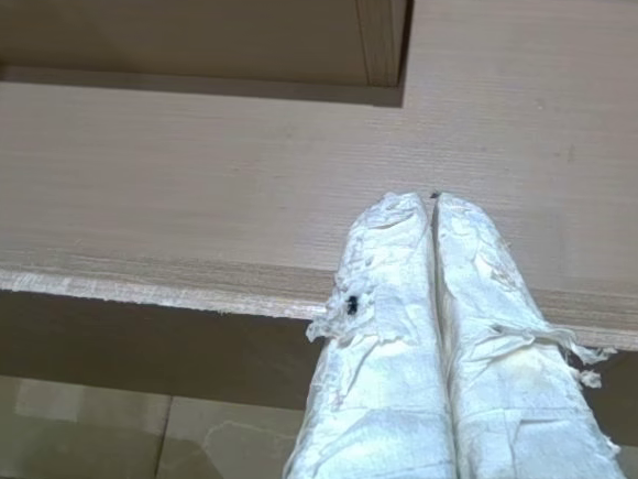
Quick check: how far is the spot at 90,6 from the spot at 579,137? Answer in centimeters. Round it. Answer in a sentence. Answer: It comes to 29 centimeters.
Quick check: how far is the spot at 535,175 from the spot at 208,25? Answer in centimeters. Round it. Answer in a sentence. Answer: It comes to 20 centimeters.
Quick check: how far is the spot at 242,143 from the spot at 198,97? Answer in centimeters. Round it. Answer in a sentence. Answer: It comes to 5 centimeters.
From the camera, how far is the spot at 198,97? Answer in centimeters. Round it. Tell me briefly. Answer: Somewhere near 46 centimeters.
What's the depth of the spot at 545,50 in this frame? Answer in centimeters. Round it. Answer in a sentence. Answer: That's 44 centimeters.
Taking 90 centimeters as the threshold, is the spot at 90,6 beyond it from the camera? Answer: No
